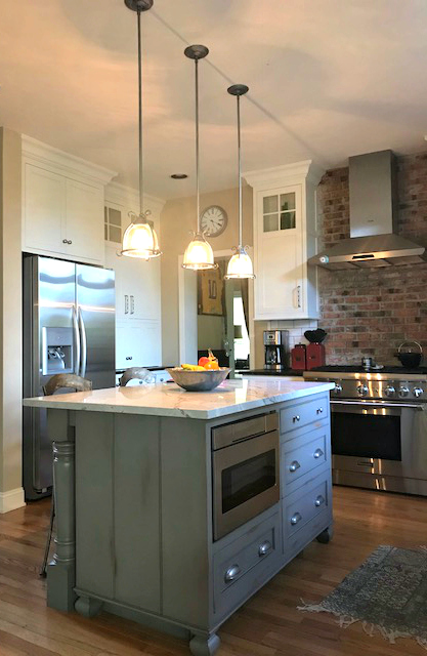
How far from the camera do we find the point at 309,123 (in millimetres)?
3846

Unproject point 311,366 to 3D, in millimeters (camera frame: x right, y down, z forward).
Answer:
(901, 352, 4781)

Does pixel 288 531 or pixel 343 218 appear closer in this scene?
pixel 288 531

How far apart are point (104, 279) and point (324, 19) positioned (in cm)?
272

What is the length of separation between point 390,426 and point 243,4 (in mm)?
3047

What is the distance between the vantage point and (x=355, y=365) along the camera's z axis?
4754 mm

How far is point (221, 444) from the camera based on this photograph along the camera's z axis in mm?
2023

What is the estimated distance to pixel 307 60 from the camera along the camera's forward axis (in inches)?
117

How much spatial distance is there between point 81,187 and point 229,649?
375cm

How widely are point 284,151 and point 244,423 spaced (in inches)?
116

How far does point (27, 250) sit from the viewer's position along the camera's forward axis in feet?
13.0

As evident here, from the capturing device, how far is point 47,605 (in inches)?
91.9

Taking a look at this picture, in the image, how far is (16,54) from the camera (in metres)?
2.87

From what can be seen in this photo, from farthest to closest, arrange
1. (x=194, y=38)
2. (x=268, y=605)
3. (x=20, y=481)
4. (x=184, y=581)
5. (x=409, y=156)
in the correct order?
(x=409, y=156) > (x=20, y=481) > (x=194, y=38) > (x=268, y=605) > (x=184, y=581)

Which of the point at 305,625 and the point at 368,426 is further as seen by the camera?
the point at 368,426

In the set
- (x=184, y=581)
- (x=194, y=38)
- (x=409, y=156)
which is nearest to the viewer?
(x=184, y=581)

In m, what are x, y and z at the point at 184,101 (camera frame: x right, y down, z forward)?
(-0.19, -1.50, 3.46)

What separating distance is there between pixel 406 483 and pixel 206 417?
274cm

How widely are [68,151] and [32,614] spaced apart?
11.0 feet

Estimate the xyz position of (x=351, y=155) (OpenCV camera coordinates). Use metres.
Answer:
(1.21, -1.51, 4.55)

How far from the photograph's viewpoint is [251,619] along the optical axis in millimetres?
2195

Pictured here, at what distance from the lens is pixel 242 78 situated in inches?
125
